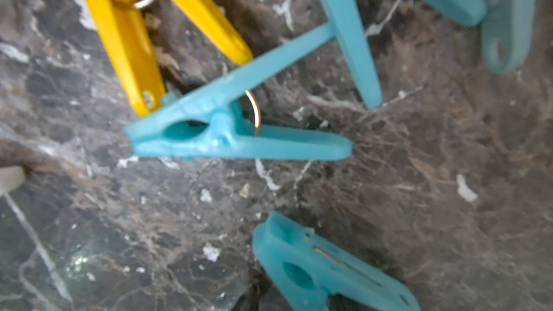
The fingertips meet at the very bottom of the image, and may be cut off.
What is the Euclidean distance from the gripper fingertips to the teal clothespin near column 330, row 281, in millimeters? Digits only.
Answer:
22
